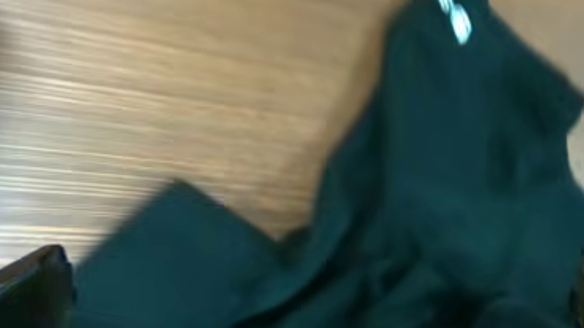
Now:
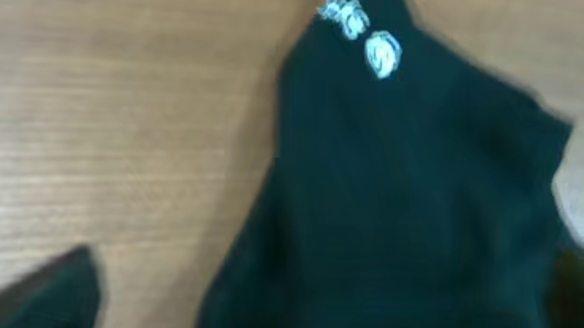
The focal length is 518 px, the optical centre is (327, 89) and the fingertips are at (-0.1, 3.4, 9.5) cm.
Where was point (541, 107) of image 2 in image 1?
[569, 83]
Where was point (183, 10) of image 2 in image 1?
out of view
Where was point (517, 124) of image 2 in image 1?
[550, 92]
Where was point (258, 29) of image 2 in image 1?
out of view
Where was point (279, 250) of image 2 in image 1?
[373, 143]
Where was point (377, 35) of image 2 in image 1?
[459, 11]
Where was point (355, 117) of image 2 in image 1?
[435, 65]
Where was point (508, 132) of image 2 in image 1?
[542, 96]
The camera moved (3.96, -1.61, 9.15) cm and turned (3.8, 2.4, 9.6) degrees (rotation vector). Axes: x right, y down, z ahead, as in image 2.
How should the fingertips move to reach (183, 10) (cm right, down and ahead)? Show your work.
Match in image 1: out of view, so can't triangulate
Estimated depth ~ 23.0 cm
Right of the camera = (x - centre x) * depth / focal length = (183 - 327) * 23.0 / 518 = -6.4 cm
Down from the camera = (y - centre y) * depth / focal length = (10 - 89) * 23.0 / 518 = -3.5 cm
Offset = (right, down, depth) - fingertips = (-6.4, -3.5, 23.0) - (-0.1, 3.4, 9.5) = (-6.3, -6.9, 13.5) cm
Would the fingertips close on that exact spot? no
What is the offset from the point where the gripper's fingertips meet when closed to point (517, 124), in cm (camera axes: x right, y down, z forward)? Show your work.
Match in image 1: (550, 92)
Lens distortion: small
Corrected for the turn = (550, 92) rotated by (-3.8, -2.4, -9.6) degrees = (525, 91)
Shift in y = 91 - 124 = -33 px
Pixels from centre = 91 - 89 = 2 px
Depth = (focal length * move down - pixels from centre * move ahead) / shift = (518 * (-1.61) - 2 * 9.15) / (-33) = (-833.98 - 18.3) / (-33) = -852.28 / (-33) = 25.8 cm
Right of the camera = (x - centre x) * depth / focal length = (517 - 327) * 25.8 / 518 = 9.5 cm
Down from the camera = (y - centre y) * depth / focal length = (124 - 89) * 25.8 / 518 = 1.7 cm
Offset = (right, down, depth) - fingertips = (9.5, 1.7, 25.8) - (-0.1, 3.4, 9.5) = (9.6, -1.7, 16.3) cm
Would the fingertips close on that exact spot? no
